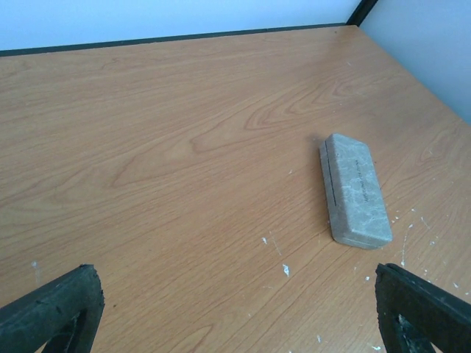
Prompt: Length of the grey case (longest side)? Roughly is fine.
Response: Roughly 0.16 m.

